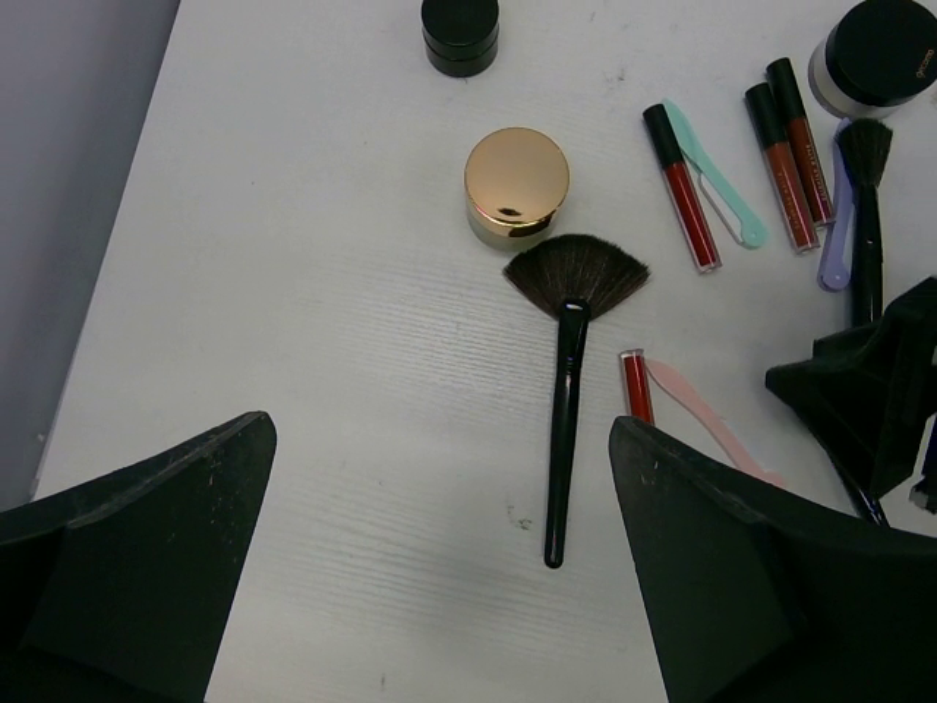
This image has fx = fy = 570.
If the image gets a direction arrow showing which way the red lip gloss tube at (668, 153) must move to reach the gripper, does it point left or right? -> left
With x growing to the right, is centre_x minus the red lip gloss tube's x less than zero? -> yes
